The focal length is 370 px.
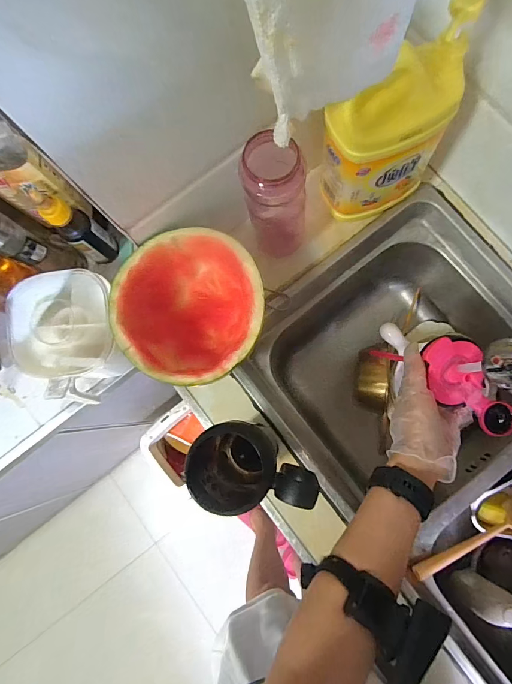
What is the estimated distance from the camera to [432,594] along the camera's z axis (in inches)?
19.11

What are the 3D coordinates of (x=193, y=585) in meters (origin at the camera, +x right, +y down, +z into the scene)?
(-0.202, 0.826, 1.231)

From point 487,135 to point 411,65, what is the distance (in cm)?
17.9

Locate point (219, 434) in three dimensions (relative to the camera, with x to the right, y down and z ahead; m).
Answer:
(-0.032, 0.090, 0.352)

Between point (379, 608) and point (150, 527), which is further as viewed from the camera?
point (150, 527)

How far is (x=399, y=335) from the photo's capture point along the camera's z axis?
636mm

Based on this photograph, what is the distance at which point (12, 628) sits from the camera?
5.050ft

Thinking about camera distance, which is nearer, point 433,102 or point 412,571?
point 433,102

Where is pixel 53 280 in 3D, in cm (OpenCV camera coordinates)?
(-25.5, -7.6, 50.5)

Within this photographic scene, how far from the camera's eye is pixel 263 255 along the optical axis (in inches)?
23.01

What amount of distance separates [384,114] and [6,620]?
209.9cm

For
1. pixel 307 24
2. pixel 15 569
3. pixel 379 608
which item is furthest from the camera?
pixel 15 569

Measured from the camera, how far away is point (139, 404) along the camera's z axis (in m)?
0.907

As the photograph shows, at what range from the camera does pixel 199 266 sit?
538 mm

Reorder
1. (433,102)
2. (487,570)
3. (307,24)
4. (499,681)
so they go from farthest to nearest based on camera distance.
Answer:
(487,570) → (499,681) → (433,102) → (307,24)

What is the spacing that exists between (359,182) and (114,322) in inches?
13.84

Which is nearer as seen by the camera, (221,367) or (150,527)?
(221,367)

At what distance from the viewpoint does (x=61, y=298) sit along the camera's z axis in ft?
1.630

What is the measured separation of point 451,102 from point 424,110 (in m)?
0.033

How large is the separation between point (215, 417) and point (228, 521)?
3.121 ft

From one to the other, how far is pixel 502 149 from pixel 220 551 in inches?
53.60

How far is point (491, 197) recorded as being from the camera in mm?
510

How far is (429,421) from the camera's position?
1.214 ft
